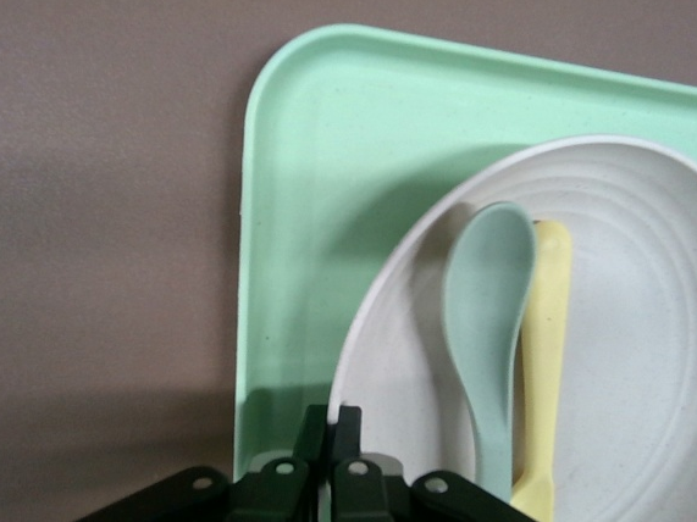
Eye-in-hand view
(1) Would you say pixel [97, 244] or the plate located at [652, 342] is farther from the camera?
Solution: The plate located at [652, 342]
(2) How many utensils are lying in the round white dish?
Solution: Two utensils
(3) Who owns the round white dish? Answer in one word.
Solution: Unknown
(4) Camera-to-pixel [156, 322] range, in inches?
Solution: 6.3 inches
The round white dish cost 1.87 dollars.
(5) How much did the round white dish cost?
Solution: 1.87 dollars
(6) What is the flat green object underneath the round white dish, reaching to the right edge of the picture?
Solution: It is a light green tray with a raised rim and rounded corner.
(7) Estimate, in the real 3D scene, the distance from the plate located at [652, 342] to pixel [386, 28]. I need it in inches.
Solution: 6.9 inches
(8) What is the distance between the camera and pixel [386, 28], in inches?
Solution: 6.5 inches
